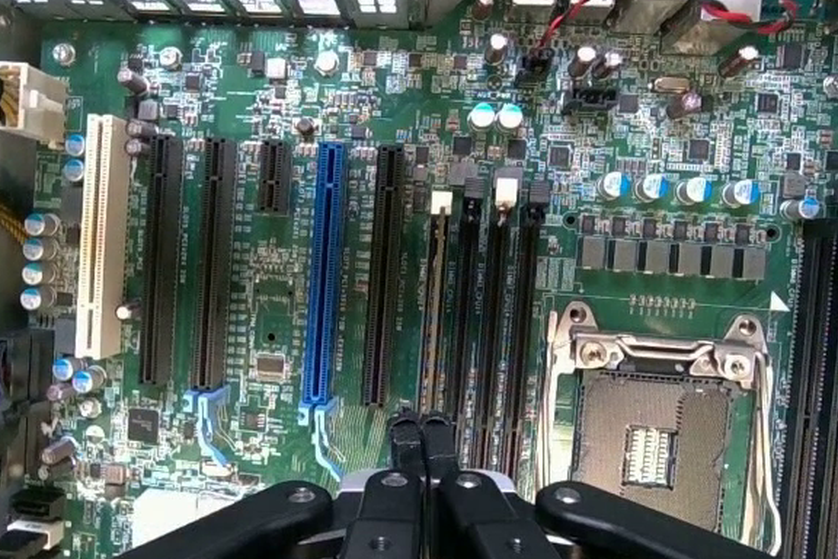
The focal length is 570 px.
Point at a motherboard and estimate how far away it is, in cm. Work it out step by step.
Location: (317, 233)
Endpoints: (23, 295), (800, 270)
Span in pixels = sqrt((800 - 23)**2 + (295 - 270)**2) = 777 px
Physical span ~ 27.2 cm
Depth = focal length * physical span / span in pixels = 570 * 27.2 / 777 = 20.0 cm
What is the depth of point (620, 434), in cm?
19.6
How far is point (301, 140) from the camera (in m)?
0.21
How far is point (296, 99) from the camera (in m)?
0.21
